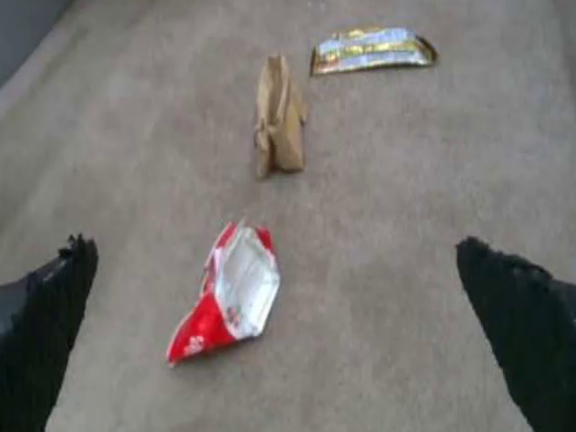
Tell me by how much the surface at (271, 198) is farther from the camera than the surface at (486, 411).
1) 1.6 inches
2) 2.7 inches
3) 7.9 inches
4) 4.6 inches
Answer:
3)
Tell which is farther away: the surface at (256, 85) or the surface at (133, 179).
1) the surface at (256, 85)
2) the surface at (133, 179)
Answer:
1)
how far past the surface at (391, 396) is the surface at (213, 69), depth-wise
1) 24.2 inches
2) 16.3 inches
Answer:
2)
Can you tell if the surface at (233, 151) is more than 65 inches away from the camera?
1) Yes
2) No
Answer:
2)
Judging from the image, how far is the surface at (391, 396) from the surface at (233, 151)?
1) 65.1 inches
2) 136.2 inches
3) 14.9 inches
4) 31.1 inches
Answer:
3)
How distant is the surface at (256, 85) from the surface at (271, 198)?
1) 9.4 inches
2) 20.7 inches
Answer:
1)
